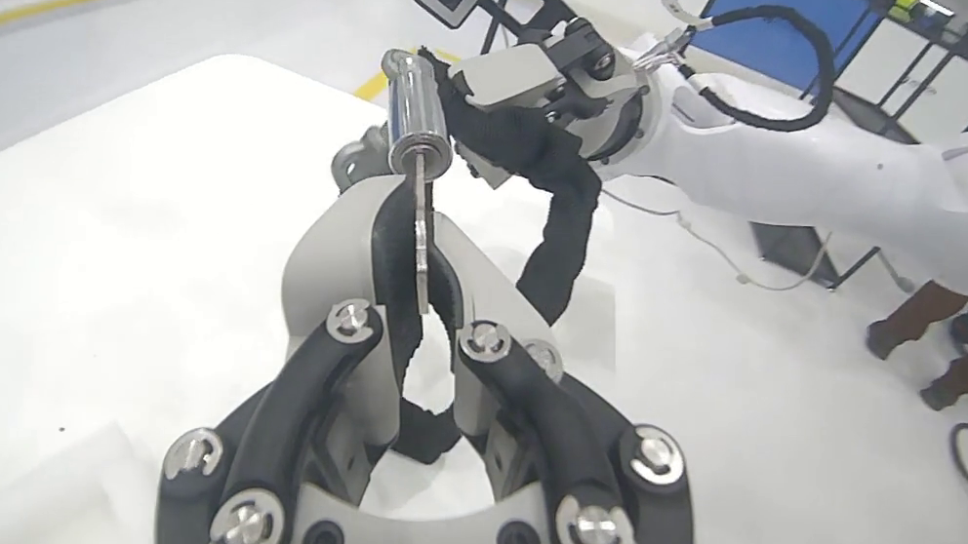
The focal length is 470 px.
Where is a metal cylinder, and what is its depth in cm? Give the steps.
Position in the image: (418, 128)
Edges: (389, 116), (442, 112)
Span in pixels = √((442 − 389)² + (116 − 112)²) = 53 px
Physical span ≈ 1.6 cm
Depth = focal length × physical span ÷ span in pixels = 470 × 1.6 ÷ 53 = 14.2 cm
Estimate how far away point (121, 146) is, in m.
0.459
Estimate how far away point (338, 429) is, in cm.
8.5
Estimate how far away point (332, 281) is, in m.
0.105
